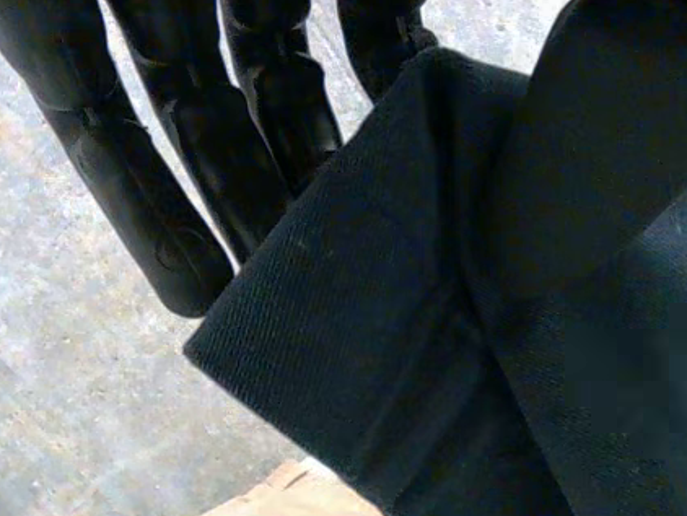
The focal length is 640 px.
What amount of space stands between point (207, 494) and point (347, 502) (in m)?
0.33

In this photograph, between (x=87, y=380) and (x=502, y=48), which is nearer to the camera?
(x=87, y=380)

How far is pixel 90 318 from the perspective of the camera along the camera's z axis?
0.62m

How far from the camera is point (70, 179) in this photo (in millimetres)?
594

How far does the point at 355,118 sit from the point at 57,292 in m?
0.34

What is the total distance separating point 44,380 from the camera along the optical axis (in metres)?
0.61

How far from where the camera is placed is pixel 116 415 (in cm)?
63.6

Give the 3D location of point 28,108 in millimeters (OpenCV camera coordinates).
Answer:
(-276, -131, 576)

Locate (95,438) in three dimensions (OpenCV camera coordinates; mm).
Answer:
(-249, 182, 632)

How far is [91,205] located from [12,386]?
0.19m

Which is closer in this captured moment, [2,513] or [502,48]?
[2,513]

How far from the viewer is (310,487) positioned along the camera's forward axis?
427mm

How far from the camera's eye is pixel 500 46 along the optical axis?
0.71 m

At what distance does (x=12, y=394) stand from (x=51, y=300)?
0.325 ft

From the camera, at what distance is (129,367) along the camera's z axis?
24.93 inches

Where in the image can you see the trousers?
[650, 451]

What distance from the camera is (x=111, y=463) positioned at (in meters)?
0.64
